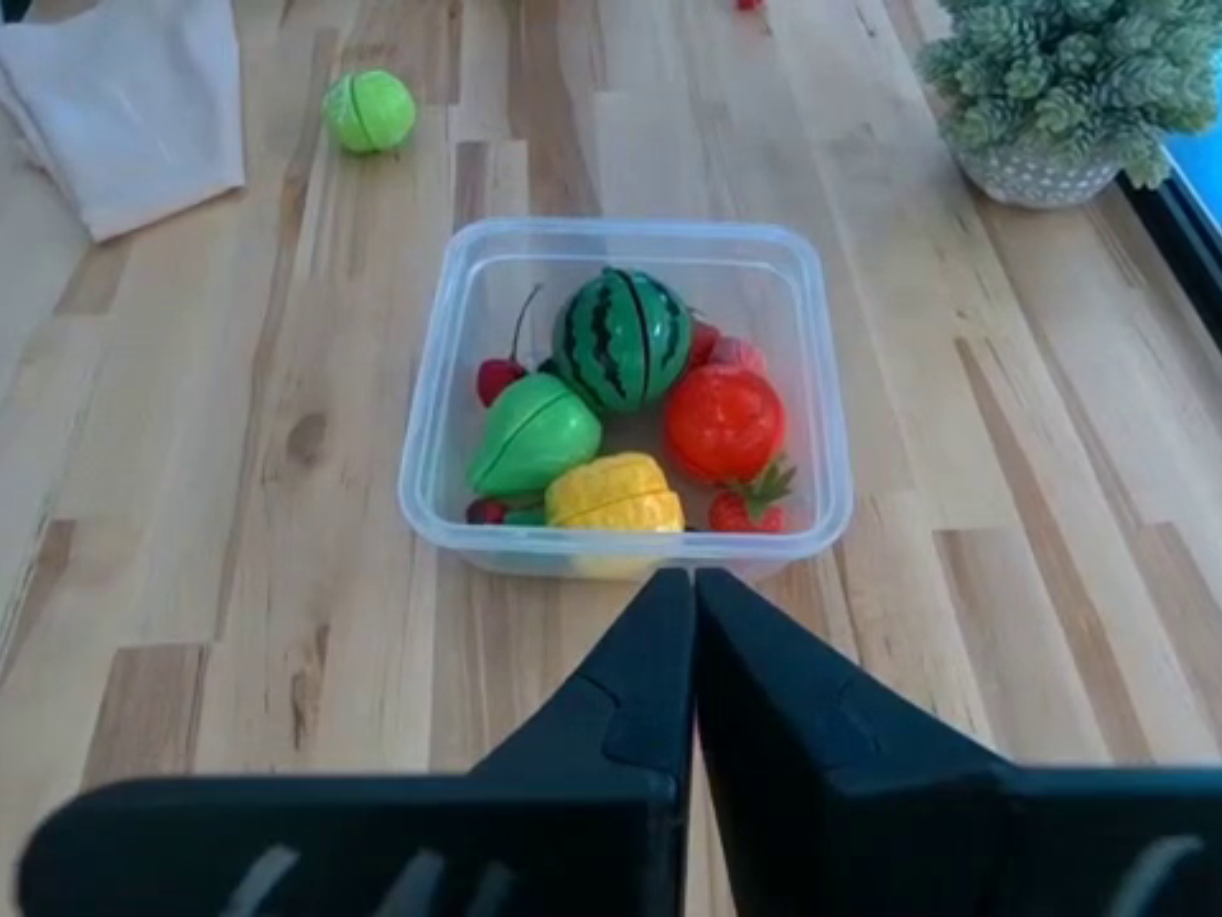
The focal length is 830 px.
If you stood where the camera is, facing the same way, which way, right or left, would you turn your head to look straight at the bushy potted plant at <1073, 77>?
Right.
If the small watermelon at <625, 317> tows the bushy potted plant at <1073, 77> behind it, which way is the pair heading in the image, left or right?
Left.
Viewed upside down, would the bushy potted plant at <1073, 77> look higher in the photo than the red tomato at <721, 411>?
No.
